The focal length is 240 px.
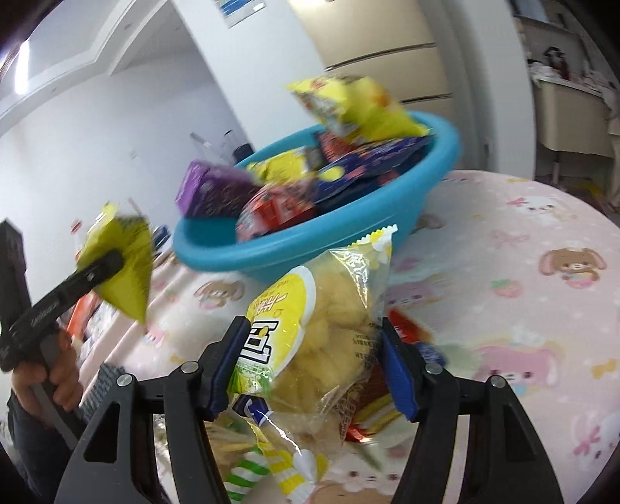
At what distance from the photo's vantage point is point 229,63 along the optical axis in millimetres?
1254

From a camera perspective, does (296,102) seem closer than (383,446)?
No

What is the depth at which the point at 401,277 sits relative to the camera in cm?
20.1

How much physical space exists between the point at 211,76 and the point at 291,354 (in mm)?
4026

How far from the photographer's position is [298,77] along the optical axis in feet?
4.186

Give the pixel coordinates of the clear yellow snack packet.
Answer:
(329,330)

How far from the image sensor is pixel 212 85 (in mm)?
2636

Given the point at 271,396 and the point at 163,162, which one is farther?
the point at 163,162

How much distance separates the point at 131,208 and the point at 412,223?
8.609 ft

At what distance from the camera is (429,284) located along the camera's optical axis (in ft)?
0.599

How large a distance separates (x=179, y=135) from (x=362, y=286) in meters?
3.181

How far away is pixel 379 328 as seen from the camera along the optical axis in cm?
9.8

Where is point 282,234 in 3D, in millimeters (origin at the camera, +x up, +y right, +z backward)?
(14, -16, -137)

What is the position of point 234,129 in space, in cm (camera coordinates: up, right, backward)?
(195.7, -113.6, -309.6)

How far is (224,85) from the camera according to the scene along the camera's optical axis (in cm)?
140.7

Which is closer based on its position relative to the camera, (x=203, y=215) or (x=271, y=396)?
(x=271, y=396)

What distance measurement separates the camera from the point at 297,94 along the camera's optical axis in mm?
238

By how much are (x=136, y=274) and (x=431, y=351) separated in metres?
0.241
